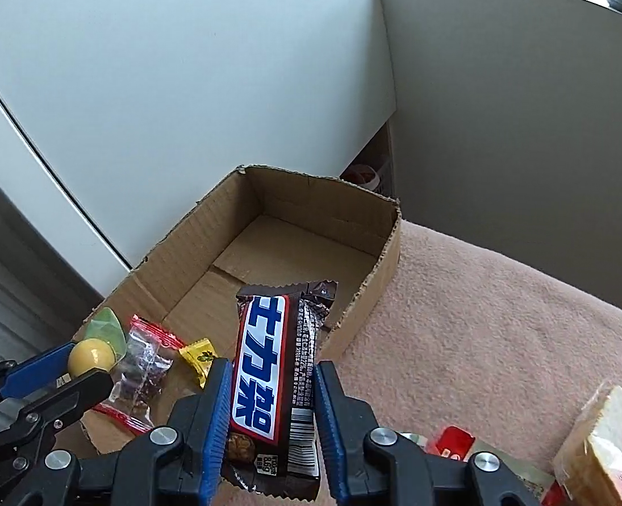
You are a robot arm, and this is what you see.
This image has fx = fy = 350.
From the camera's point of view, which is nearer: the surface at 218,264 or the brown chocolate bar at 276,376?
brown chocolate bar at 276,376
Which is the more faraway one, the surface at 359,101 or the surface at 26,383?
surface at 359,101
Which object, the surface at 42,173 or the surface at 1,260, has more distance to the camera?
surface at 1,260
Guess how far the surface at 180,182 is from the lens. [cm] Just the number.
33.7
